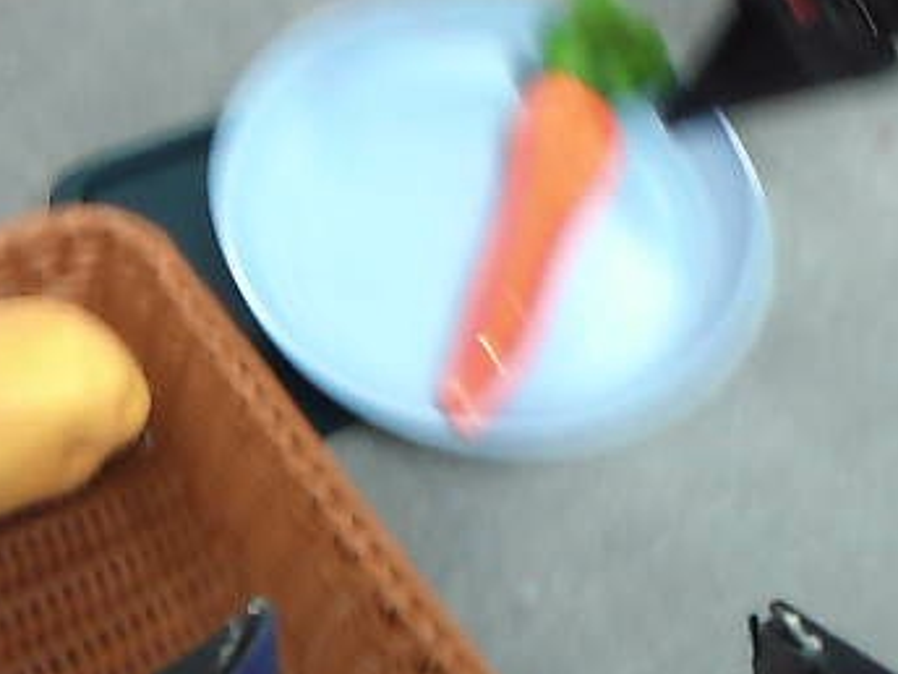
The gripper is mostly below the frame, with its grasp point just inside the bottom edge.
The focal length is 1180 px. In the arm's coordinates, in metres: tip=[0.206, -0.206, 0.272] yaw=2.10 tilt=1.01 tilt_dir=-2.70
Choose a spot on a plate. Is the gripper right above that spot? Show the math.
Plate: at (348, 171)
Spot straight below the gripper: below the image
Offset right in the image ≈ -0.044 m
Offset up in the image ≈ 0.337 m
Image right, in the arm's axes = (cos(yaw), sin(yaw)) = (cos(2.10), sin(2.10)) = (-0.505, 0.863)
Image up, in the arm's axes = (-sin(yaw), cos(yaw)) = (-0.863, -0.505)
Move = offset right * image right + offset up * image up = -0.044 * (-0.505, 0.863) + 0.337 * (-0.863, -0.505) = (-0.269, -0.208) m
Goal = tip + move = (0.206, -0.206) + (-0.269, -0.208) = (-0.063, -0.414) m
Distance to move = sqrt((-0.269)^2 + (-0.208)^2) = 0.340 m
Lined up (within 0.02 m)? 0.340 >= 0.02, so no
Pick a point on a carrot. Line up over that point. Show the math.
Carrot: at (533, 249)
Spot straight below the gripper: below the image
Offset right in the image ≈ 0.036 m
Offset up in the image ≈ 0.287 m
Image right, in the arm's axes = (cos(yaw), sin(yaw)) = (cos(2.10), sin(2.10)) = (-0.505, 0.863)
Image up, in the arm's axes = (-sin(yaw), cos(yaw)) = (-0.863, -0.505)
Move = offset right * image right + offset up * image up = 0.036 * (-0.505, 0.863) + 0.287 * (-0.863, -0.505) = (-0.266, -0.114) m
Goal = tip + move = (0.206, -0.206) + (-0.266, -0.114) = (-0.060, -0.320) m
Distance to move = sqrt((-0.266)^2 + (-0.114)^2) = 0.289 m
Already lined up (within 0.02 m)? 0.289 >= 0.02, so no
